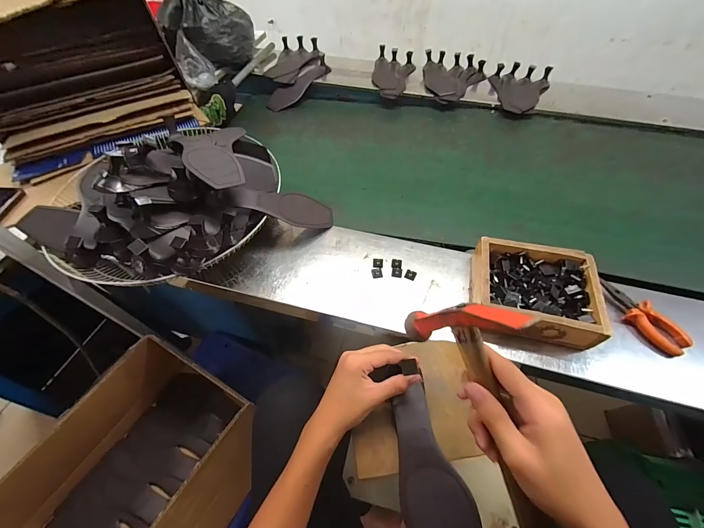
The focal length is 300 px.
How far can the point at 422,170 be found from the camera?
0.794m

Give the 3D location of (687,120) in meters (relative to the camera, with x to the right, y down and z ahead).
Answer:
(1.224, -0.523, 1.101)

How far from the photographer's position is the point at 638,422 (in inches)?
40.92

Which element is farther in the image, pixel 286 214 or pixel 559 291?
pixel 286 214

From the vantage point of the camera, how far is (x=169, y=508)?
50.8cm

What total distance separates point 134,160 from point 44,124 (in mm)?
553

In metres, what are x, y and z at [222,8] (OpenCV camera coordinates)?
(-0.463, -0.913, 1.077)

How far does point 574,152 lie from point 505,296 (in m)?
0.553

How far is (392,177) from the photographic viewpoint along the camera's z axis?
0.783 m

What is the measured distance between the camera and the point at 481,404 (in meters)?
0.262

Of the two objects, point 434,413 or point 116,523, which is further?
point 116,523

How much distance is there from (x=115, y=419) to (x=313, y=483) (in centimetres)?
65.4

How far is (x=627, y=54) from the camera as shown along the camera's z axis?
1.529 metres

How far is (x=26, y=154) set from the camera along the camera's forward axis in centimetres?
70.7

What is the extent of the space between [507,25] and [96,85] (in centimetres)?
193.8

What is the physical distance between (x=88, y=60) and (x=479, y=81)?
3.915ft

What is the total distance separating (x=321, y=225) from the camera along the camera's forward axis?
0.632m

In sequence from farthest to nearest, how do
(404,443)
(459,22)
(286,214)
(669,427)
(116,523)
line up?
(459,22) → (669,427) → (116,523) → (286,214) → (404,443)

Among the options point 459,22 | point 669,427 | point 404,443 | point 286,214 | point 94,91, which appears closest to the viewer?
point 404,443

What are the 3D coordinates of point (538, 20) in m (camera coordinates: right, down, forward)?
(0.990, -1.296, 1.607)

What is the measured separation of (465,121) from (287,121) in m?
0.557

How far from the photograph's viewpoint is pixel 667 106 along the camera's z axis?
1.124 m

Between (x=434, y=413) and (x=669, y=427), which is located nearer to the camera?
(x=434, y=413)
